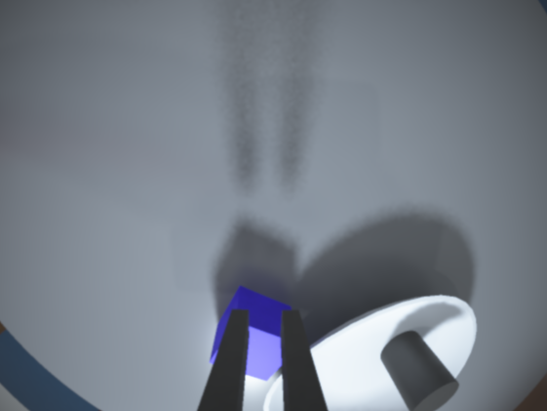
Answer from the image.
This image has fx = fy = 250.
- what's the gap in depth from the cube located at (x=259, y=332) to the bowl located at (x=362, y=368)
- about 0.050 m
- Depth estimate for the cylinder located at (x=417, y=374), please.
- about 0.114 m
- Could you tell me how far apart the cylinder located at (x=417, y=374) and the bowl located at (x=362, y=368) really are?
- about 0.053 m
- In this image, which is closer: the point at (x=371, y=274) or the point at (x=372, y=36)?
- the point at (x=372, y=36)
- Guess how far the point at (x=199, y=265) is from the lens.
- about 0.135 m
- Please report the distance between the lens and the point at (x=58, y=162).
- about 0.116 m
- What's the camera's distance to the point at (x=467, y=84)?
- about 0.123 m
